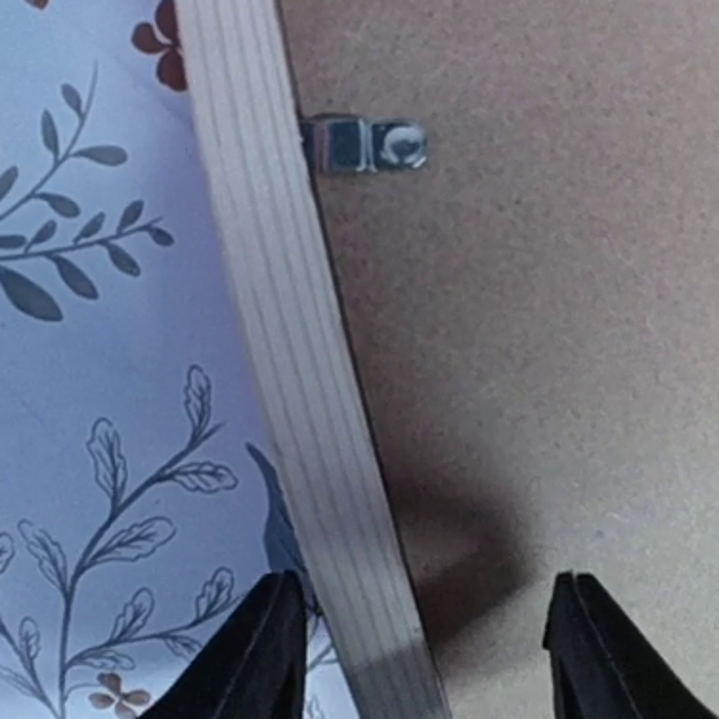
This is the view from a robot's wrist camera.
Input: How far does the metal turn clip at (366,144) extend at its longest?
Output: 1.9 centimeters or so.
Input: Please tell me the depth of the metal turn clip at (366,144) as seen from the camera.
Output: 10.0 centimeters, roughly.
